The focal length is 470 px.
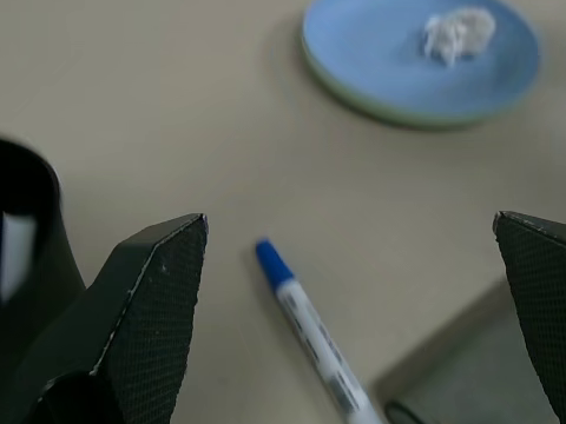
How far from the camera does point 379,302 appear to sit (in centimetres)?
24.1

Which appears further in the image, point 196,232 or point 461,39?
point 461,39

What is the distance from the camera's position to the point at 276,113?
1.106 feet

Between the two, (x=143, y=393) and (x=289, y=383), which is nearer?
(x=143, y=393)

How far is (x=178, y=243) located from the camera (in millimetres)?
88

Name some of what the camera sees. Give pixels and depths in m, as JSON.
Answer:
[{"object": "paper wad", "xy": [458, 33], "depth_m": 0.369}]

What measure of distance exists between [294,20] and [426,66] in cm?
13.5

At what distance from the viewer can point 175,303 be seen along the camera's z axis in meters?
0.084

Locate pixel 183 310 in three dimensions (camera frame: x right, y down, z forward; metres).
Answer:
(-0.018, 0.018, 0.089)

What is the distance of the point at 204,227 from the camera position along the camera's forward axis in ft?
0.349

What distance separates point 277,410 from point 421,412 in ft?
0.203

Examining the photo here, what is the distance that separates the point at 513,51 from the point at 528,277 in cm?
34.6

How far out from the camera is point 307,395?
21.2cm

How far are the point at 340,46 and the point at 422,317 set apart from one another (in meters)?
0.238

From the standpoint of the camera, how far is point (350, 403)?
0.658 feet

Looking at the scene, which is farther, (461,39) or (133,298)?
(461,39)

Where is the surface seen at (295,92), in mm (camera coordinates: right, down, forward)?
(10, -92, 354)

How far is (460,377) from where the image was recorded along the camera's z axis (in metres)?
0.204
